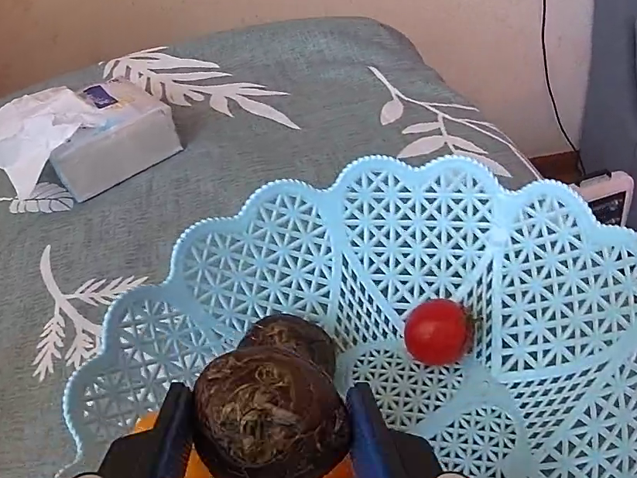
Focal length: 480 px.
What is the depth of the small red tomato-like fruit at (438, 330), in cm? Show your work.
Physical size ≈ 2.6 cm
Endpoints: (438, 298), (438, 366)
Size in the image = 366 − 298 = 68 px
Distance from the camera = focal length × physical size / size in the image = 480 × 2.6 / 68 = 18.4 cm
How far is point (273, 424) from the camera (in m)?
0.104
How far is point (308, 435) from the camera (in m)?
0.105
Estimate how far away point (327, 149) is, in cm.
31.6
